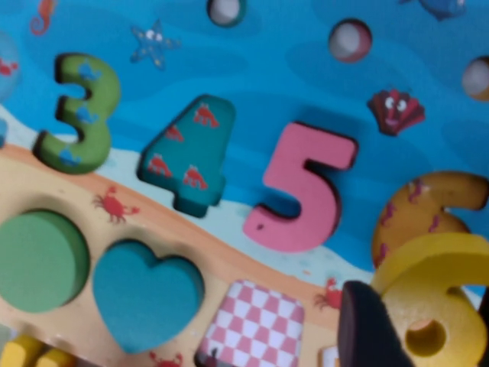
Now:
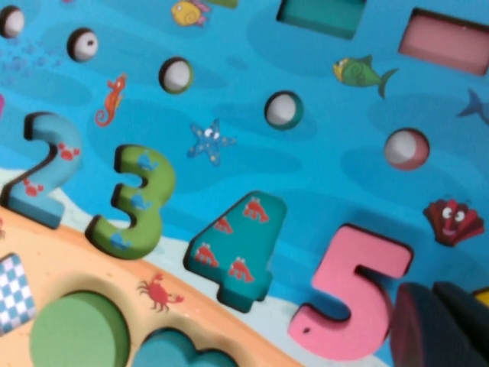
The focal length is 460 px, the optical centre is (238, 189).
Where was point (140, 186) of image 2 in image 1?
[85, 98]
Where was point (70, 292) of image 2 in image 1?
[24, 211]
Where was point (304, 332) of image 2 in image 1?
[258, 229]
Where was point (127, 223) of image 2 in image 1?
[74, 138]
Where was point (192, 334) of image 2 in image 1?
[151, 243]
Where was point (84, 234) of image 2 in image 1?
[31, 151]
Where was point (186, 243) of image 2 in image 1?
[137, 154]
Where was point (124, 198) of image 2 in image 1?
[68, 111]
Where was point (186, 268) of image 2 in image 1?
[139, 179]
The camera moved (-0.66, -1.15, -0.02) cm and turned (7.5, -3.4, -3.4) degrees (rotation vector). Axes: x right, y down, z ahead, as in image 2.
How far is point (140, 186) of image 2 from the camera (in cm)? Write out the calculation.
Match in image 1: (85, 98)
Lens distortion: small
Without the rotation = (85, 98) rotated by (-7.5, 3.4, 3.4) degrees = (121, 153)
Parallax in y = 153 − 186 = -33 px
Pixels from centre = 153 − 189 = -36 px
Depth = (focal length × move down − pixels from centre × move ahead) / parallax = (460 × (-1.15) − (-36) × (-0.02)) / (-33) = (-529 − 0.72) / (-33) = -529.72 / (-33) = 16.1 cm
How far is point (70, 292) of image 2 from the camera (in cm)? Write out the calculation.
Match in image 1: (24, 211)
Lens distortion: small
Without the rotation = (24, 211) rotated by (-7.5, 3.4, 3.4) degrees = (51, 259)
Parallax in y = 259 − 292 = -33 px
Pixels from centre = 259 − 189 = 70 px
Depth = (focal length × move down − pixels from centre × move ahead) / parallax = (460 × (-1.15) − 70 × (-0.02)) / (-33) = (-529 − (-1.4)) / (-33) = -527.6 / (-33) = 16.0 cm
